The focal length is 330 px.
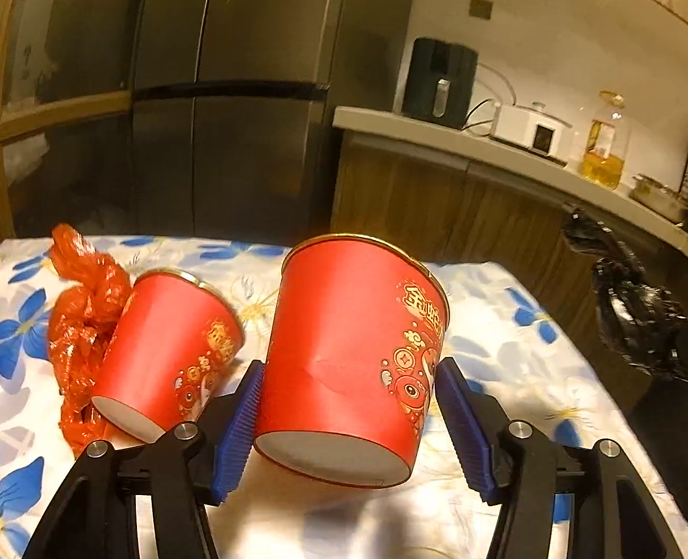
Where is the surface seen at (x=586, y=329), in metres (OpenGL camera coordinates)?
(0.680, -0.138, -0.727)

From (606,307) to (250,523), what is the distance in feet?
0.638

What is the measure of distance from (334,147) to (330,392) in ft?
2.654

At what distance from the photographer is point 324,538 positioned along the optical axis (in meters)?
0.116

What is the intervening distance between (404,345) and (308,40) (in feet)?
2.322

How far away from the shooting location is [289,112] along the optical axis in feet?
2.136

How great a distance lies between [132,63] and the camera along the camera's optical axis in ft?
2.472

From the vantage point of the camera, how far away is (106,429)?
0.130 metres

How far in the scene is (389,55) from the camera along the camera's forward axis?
92.7 cm

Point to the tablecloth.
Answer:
(0, 364)

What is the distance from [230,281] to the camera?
11.24 inches

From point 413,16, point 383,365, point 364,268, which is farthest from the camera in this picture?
point 413,16

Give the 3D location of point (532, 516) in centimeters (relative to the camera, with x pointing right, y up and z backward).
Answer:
(3.7, -4.6, -4.3)

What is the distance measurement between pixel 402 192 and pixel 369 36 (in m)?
0.480

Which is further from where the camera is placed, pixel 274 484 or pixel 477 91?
pixel 477 91

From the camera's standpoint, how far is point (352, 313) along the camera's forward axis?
104 mm

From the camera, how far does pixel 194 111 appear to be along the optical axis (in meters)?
0.732
